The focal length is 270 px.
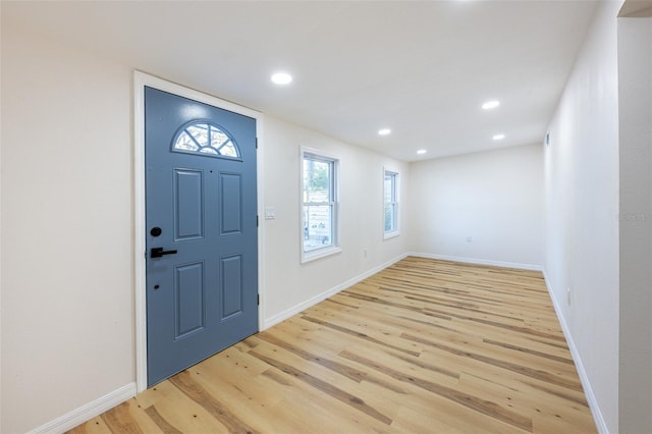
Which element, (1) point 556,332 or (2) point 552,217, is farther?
(2) point 552,217

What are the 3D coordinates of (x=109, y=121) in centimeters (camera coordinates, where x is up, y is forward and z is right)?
(65, 182, -147)

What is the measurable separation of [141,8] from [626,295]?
2671mm

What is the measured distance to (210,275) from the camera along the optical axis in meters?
2.43

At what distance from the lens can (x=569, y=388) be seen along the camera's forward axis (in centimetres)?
191

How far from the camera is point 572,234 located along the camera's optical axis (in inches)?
86.8

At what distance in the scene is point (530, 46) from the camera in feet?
5.86

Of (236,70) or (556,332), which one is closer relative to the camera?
(236,70)

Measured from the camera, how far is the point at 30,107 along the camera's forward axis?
5.00 ft

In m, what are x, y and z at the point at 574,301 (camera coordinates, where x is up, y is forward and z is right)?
(-0.69, 2.21, 2.04)

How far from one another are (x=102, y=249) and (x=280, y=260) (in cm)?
169

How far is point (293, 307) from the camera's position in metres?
3.32

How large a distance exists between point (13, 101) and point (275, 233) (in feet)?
7.02

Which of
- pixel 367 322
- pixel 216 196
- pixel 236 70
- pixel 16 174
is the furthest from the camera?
pixel 367 322

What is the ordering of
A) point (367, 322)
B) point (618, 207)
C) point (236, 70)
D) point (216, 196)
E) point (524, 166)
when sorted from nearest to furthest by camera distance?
1. point (618, 207)
2. point (236, 70)
3. point (216, 196)
4. point (367, 322)
5. point (524, 166)

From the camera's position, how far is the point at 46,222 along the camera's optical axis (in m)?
1.58

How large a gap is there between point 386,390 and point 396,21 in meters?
2.39

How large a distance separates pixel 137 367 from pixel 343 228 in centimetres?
298

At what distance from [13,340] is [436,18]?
2942 mm

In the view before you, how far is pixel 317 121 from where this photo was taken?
10.7 feet

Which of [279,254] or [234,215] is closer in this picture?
[234,215]

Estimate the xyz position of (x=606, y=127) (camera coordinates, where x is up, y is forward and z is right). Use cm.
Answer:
(45, 134, 140)

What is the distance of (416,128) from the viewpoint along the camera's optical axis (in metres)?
3.69
